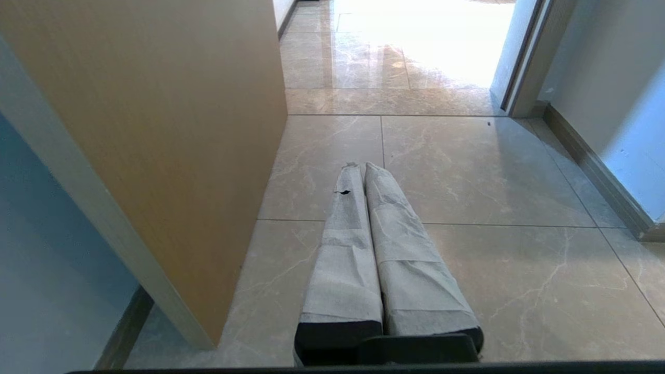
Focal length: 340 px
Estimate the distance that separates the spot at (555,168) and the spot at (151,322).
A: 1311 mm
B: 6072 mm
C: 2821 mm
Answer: A
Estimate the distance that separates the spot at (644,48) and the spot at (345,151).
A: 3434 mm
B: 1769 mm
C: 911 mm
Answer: C
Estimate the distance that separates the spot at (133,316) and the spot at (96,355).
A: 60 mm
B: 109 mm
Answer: B
